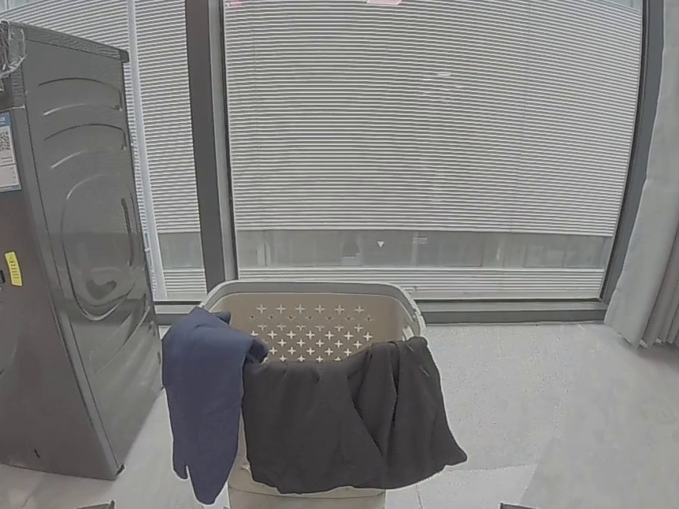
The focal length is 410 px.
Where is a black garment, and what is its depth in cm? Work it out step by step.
Position in the image: (365, 419)
Endpoints: (246, 439), (443, 406)
Size in pixels = √((443 - 246)² + (439 - 406)²) = 200 px
Real size ≈ 30.7 cm
Distance = focal length · real size / size in pixels = 410 · 30.7 / 200 = 62.9 cm
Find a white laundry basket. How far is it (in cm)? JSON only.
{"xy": [307, 323], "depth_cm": 84.6}
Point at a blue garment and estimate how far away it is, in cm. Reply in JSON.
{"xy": [208, 352], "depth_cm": 57.5}
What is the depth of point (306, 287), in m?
0.817
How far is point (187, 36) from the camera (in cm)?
94.9
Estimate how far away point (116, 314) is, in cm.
79.5
